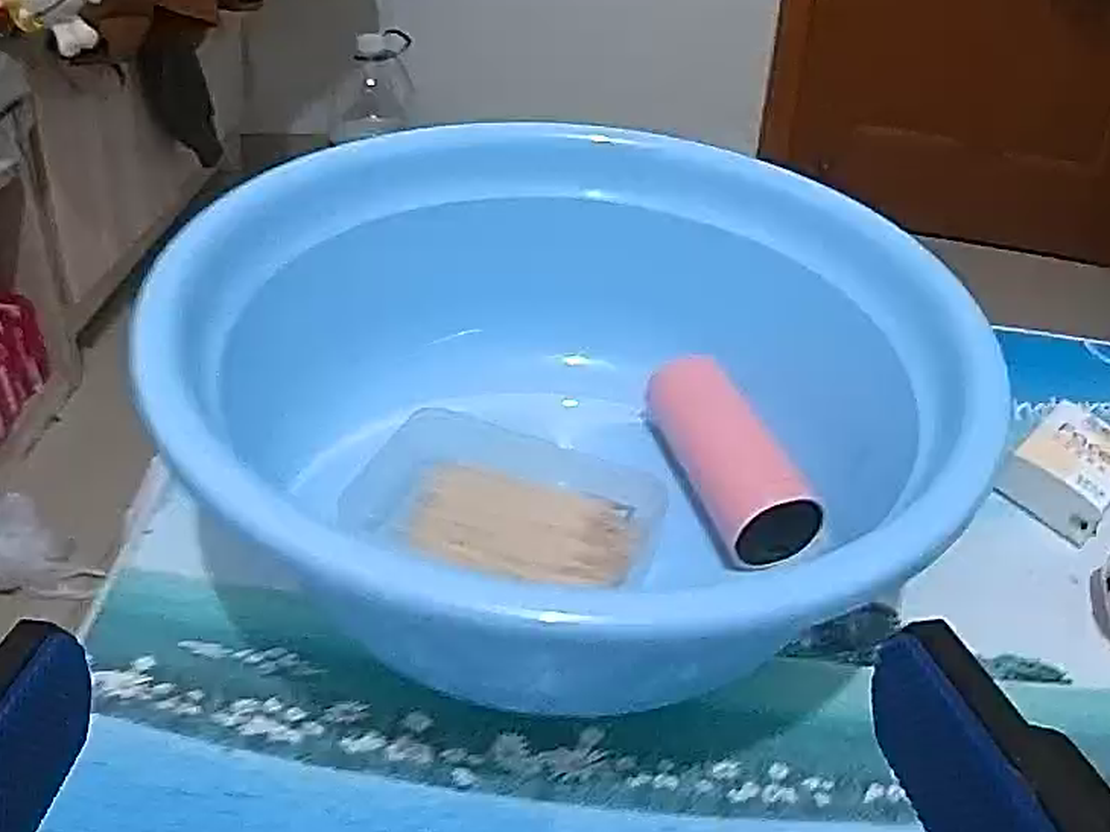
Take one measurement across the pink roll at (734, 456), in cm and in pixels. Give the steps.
Physical size ≈ 3.3 cm
Edges: (686, 484), (771, 436)
Size in the image = √((771 − 686)² + (484 − 436)²) = 98 px
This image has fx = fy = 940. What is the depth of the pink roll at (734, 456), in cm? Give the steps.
Depth = focal length × physical size ÷ size in the image = 940 × 3.3 ÷ 98 = 31.7 cm
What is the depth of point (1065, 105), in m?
1.479
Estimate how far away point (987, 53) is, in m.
1.460
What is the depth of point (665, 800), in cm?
22.9
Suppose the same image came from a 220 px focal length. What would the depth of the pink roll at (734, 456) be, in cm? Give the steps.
Depth = focal length × physical size ÷ size in the image = 220 × 3.3 ÷ 98 = 7.4 cm
